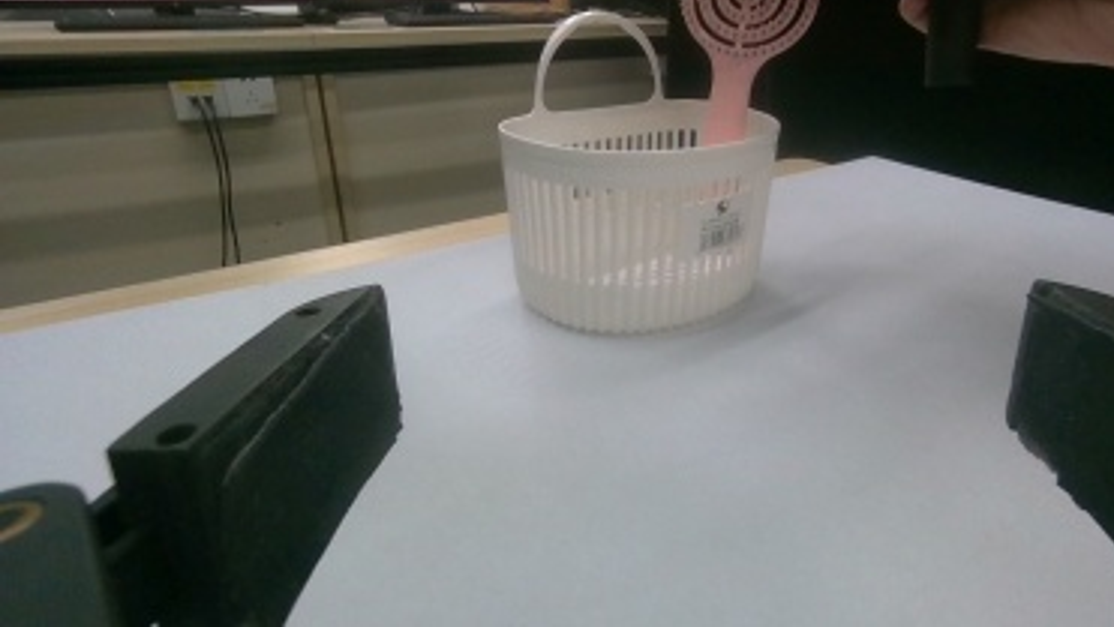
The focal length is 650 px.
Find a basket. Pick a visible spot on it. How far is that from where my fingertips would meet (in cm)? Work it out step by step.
Where the fingertips would meet: at (693, 310), depth ≈ 11.4 cm
Basket: at (641, 217), depth ≈ 31.3 cm
Ahead = object depth − fingertip depth = 31.3 − 11.4 = 19.9 cm
Right of the fingertips ≈ -0.8 cm
Down from the fingertips ≈ -3.1 cm
Straight-line distance = √(ahead² + right² + down²) = √(19.9² + (-0.8)² + (-3.1)²) = 20.2 cm
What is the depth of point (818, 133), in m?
1.460
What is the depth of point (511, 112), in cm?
162.9
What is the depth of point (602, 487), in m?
0.242
